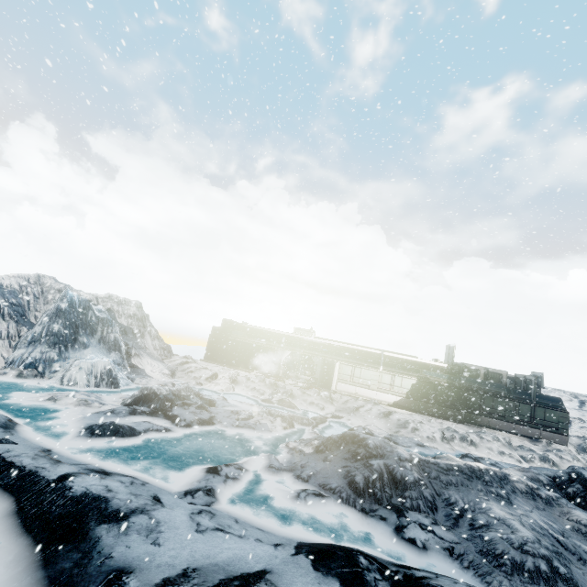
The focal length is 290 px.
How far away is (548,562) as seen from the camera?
301 inches

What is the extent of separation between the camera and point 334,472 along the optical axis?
11156 mm

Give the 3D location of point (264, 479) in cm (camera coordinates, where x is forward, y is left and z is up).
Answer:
(1062, 105, -672)

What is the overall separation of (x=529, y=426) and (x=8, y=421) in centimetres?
3228

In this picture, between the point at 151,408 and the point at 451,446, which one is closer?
the point at 151,408

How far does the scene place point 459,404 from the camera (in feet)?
81.7

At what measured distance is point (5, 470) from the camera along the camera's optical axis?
757cm

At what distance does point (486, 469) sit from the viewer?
11.6 metres

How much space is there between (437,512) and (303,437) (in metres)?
7.71

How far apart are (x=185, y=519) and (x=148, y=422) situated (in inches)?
292

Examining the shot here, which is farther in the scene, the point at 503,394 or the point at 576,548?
the point at 503,394

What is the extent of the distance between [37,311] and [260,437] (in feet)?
64.7

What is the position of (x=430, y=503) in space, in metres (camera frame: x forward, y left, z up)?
(9.78, -4.57, -6.98)

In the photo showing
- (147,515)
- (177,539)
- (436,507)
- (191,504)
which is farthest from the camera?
(436,507)

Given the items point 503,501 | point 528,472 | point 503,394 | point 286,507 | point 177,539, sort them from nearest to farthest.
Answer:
1. point 177,539
2. point 286,507
3. point 503,501
4. point 528,472
5. point 503,394

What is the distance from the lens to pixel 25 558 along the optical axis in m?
5.46

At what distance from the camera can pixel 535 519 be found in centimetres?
995

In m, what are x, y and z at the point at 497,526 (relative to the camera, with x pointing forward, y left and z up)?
(8.91, -6.20, -7.09)

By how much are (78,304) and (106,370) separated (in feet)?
26.3

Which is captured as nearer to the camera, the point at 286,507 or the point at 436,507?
the point at 286,507

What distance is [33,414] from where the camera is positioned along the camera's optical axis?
1231 cm

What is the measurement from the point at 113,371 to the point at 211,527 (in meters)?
14.3

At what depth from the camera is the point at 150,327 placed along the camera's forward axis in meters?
28.7
